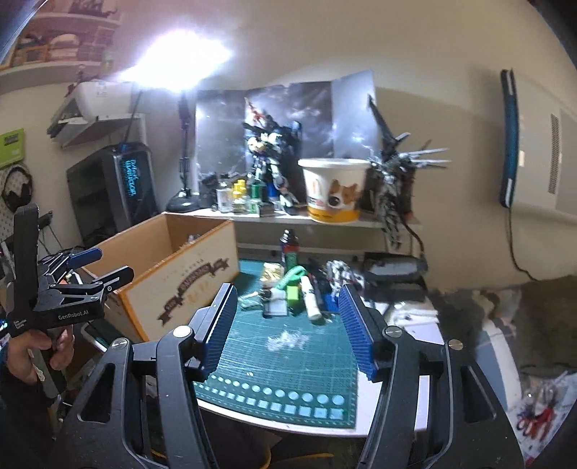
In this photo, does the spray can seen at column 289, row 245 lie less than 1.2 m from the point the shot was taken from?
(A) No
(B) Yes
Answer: B
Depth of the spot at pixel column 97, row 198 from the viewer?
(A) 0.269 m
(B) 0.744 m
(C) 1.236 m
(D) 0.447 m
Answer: B
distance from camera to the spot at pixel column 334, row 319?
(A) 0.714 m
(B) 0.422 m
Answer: B
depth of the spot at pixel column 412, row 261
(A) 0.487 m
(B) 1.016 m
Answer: A
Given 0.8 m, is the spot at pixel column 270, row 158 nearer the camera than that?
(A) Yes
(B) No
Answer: A
